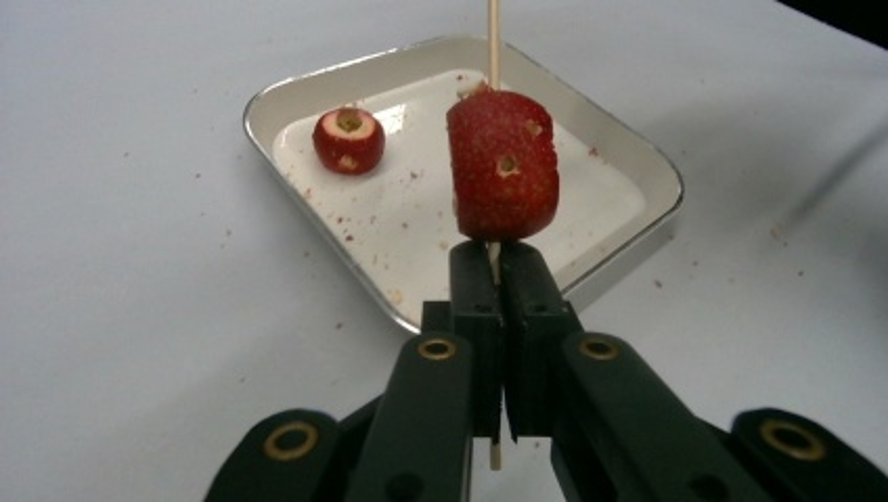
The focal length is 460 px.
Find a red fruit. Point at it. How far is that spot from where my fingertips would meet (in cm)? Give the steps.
Where the fingertips would meet: at (483, 281), depth ~ 11.4 cm
Red fruit: at (503, 160), depth ~ 7.7 cm
Forward = object depth - fingertip depth = 7.7 - 11.4 = -3.7 cm
Right of the fingertips ~ 0.0 cm
Down from the fingertips ~ -2.3 cm
Distance = sqrt(forward**2 + right**2 + down**2) = sqrt((-3.7)**2 + 0.0**2 + (-2.3)**2) = 4.4 cm
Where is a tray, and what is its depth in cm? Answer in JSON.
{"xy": [380, 214], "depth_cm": 18.2}
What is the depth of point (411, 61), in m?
0.236
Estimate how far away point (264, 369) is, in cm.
14.1
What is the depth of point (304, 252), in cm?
17.0
